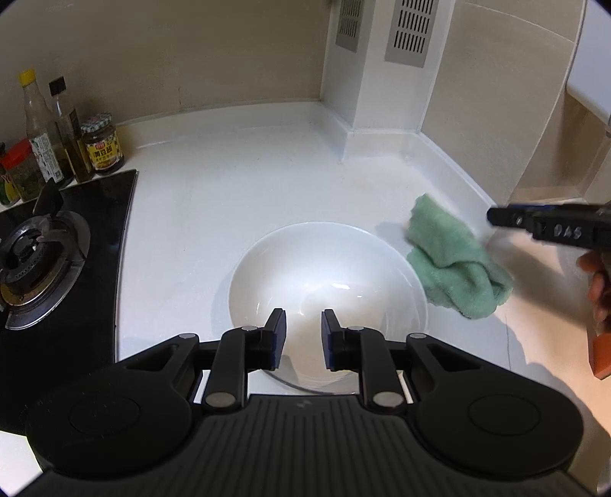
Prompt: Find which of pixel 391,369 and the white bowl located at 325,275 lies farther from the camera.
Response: The white bowl located at 325,275, it's more distant.

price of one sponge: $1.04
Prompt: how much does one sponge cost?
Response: one sponge costs $1.04.

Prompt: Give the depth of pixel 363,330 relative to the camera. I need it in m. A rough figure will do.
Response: The depth is 0.09 meters.

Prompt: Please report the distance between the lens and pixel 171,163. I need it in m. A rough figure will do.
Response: It's about 0.36 meters away.

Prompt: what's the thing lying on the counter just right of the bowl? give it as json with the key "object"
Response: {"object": "green cloth"}

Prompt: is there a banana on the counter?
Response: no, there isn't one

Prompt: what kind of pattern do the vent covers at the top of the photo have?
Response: they have rows of narrow slots.

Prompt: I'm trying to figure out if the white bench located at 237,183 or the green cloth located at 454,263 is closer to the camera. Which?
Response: It looks like the green cloth is nearer.

